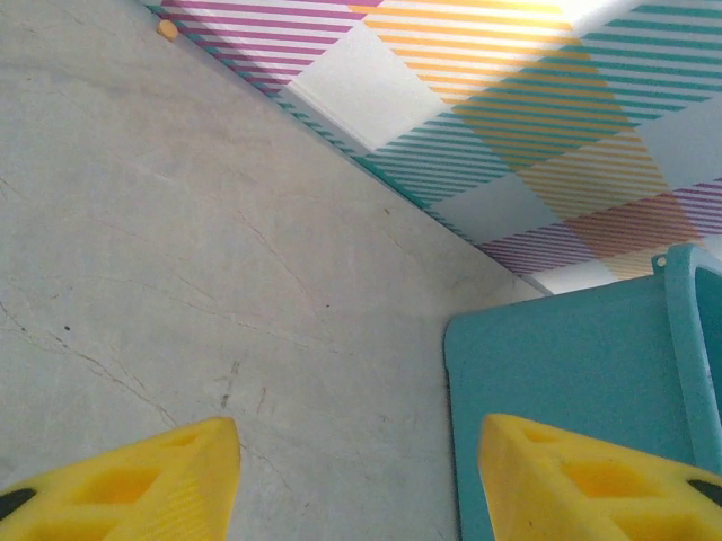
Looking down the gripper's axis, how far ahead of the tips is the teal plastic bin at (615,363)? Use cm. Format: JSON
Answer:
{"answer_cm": 14.6}
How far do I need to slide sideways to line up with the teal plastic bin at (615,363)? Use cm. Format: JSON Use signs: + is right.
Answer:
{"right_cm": 15.7}
